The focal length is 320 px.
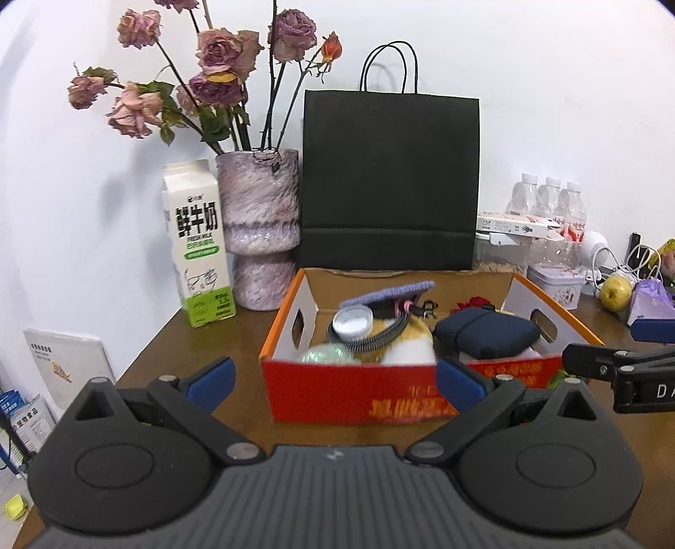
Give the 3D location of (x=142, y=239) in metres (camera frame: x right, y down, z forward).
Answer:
(-0.394, -0.086, 0.553)

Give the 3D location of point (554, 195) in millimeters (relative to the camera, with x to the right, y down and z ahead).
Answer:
(427, -167, 489)

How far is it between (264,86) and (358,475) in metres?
0.57

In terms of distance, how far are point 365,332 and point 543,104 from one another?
57.8cm

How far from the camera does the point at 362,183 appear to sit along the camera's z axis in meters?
0.42

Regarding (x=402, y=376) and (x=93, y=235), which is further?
(x=93, y=235)

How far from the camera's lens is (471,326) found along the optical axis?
30.4 centimetres

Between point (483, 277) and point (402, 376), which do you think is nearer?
point (402, 376)

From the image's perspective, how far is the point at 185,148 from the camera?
0.49 metres

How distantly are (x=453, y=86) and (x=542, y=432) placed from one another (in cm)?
57.8

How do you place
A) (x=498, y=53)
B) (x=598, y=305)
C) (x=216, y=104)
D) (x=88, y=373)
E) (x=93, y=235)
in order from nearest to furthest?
(x=216, y=104), (x=498, y=53), (x=598, y=305), (x=93, y=235), (x=88, y=373)

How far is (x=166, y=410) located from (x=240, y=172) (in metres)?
0.38

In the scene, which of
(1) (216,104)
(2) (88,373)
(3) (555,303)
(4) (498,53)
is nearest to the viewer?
(3) (555,303)

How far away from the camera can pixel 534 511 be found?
0.04 metres

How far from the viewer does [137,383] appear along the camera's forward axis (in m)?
0.30

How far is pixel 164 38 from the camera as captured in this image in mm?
409

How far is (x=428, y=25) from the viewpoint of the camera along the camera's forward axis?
0.41m

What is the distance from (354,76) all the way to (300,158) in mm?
175

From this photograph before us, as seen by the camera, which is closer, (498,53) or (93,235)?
(498,53)

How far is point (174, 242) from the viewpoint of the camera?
0.38 m

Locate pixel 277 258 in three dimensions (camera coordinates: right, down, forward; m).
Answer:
(-0.086, -0.034, 0.460)

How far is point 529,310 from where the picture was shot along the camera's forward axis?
0.37m

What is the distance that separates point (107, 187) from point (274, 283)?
1.433 feet
